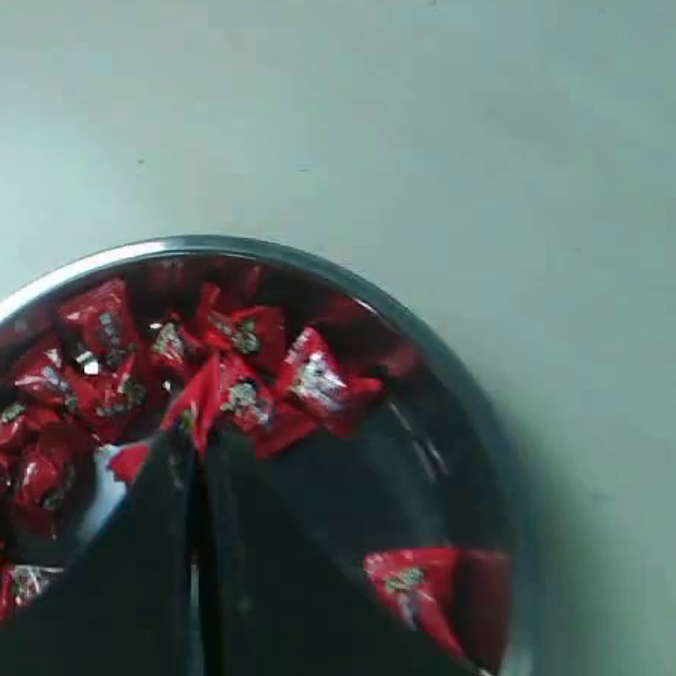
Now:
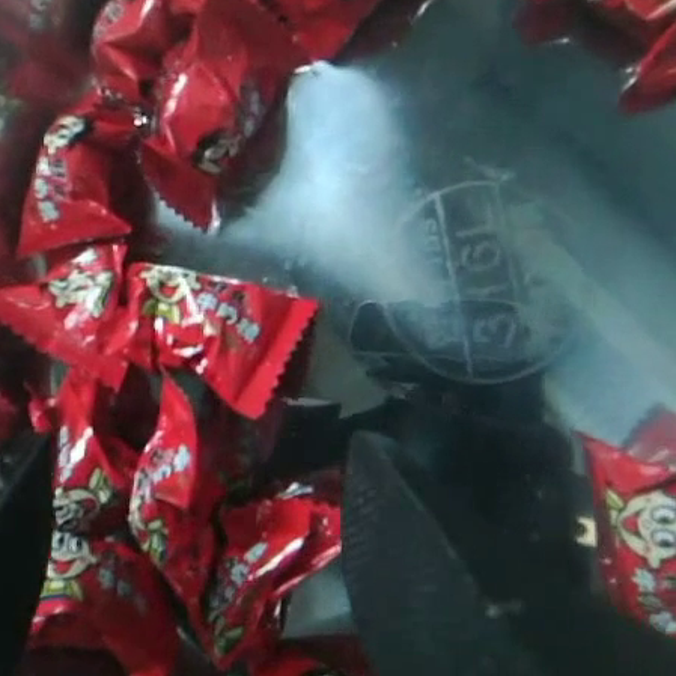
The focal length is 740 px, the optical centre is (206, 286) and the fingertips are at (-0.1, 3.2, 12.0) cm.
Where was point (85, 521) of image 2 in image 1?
out of view
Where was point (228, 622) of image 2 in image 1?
out of view
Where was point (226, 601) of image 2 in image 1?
out of view
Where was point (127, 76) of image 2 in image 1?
[3, 463]
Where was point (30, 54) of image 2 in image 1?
out of view
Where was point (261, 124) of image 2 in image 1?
[75, 481]
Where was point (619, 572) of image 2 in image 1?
out of view
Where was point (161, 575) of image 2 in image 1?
out of view
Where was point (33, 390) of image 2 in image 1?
out of view
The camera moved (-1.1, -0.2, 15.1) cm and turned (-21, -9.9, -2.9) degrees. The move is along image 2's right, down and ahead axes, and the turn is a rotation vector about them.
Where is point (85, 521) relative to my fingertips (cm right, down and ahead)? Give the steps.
Match in image 1: out of view, so can't triangulate
Depth ≈ 14.5 cm
Right of the camera = (x - centre x) * depth / focal length = (85 - 206) * 14.5 / 740 = -2.4 cm
Down from the camera = (y - centre y) * depth / focal length = (521 - 286) * 14.5 / 740 = 4.6 cm
From the fingertips = (right, down, depth) - fingertips = (-2.4, 4.6, 14.5) - (-0.1, 3.2, 12.0) = (-2.3, 1.4, 2.5) cm
Between the fingers? no
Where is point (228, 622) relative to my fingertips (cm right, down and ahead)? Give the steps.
Match in image 1: out of view, so can't triangulate
Depth ≈ 13.5 cm
Right of the camera = (x - centre x) * depth / focal length = (228 - 206) * 13.5 / 740 = 0.4 cm
Down from the camera = (y - centre y) * depth / focal length = (622 - 286) * 13.5 / 740 = 6.1 cm
From the fingertips = (right, down, depth) - fingertips = (0.4, 6.1, 13.5) - (-0.1, 3.2, 12.0) = (0.5, 2.9, 1.5) cm
Between the fingers? no
